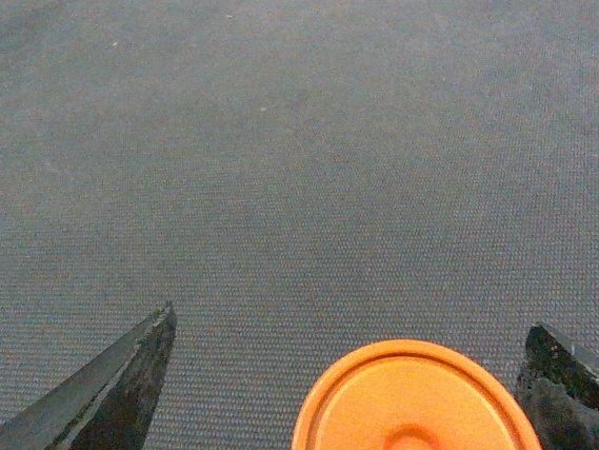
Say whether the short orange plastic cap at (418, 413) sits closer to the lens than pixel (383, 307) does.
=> Yes
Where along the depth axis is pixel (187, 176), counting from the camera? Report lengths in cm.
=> 25.2
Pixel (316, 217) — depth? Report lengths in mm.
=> 218
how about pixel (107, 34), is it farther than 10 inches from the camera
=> Yes
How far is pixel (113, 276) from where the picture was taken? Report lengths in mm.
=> 210
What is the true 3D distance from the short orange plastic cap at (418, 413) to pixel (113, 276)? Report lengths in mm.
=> 174
